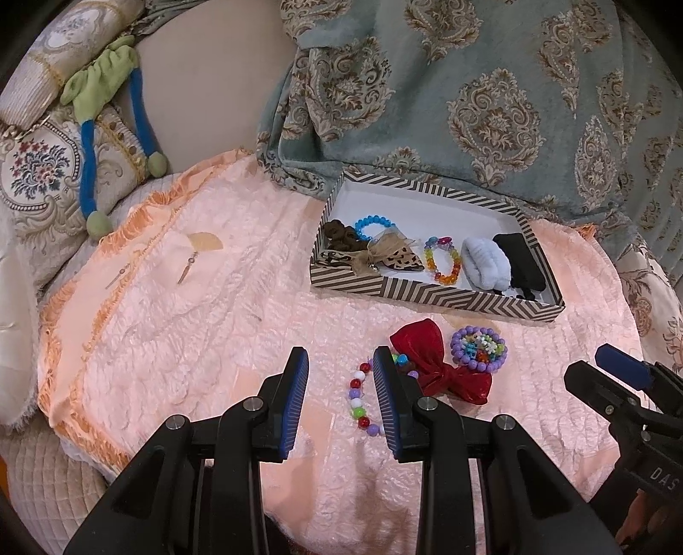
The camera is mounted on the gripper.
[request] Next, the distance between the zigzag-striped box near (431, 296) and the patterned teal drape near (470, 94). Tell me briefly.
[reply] Best guess: 41.2 cm.
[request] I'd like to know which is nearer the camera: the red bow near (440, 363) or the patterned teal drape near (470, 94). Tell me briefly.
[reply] The red bow, I think.
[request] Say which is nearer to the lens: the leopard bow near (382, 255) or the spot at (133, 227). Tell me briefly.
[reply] It looks like the leopard bow near (382, 255) is nearer.
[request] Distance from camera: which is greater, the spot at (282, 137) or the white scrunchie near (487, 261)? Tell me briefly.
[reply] The spot at (282, 137) is deeper.
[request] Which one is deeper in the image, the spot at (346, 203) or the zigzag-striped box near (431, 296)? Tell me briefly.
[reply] The more distant is the spot at (346, 203).
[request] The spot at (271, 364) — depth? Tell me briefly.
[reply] Approximately 22.7 cm.
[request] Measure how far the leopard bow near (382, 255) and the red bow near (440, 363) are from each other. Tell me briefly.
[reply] Around 13.7 cm, point to point.
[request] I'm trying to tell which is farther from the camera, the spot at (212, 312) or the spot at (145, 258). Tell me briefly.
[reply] The spot at (145, 258) is the farther one.
